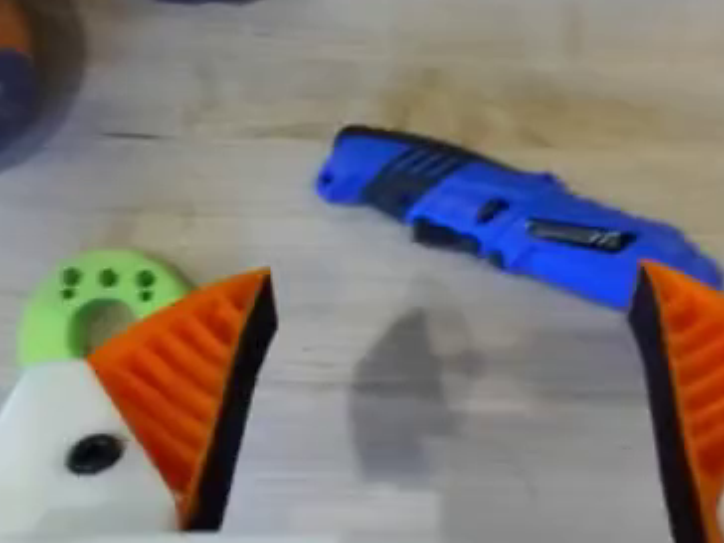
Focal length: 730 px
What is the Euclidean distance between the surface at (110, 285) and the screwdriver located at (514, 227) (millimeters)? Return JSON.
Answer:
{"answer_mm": 210}
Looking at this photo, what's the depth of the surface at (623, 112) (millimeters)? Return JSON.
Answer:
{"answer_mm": 386}
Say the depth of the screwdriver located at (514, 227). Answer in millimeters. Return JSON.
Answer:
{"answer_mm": 342}
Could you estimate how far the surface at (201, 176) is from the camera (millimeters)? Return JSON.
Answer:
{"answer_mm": 410}
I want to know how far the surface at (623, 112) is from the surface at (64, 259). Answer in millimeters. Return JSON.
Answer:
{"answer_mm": 314}
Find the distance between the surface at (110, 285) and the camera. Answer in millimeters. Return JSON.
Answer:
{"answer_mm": 394}
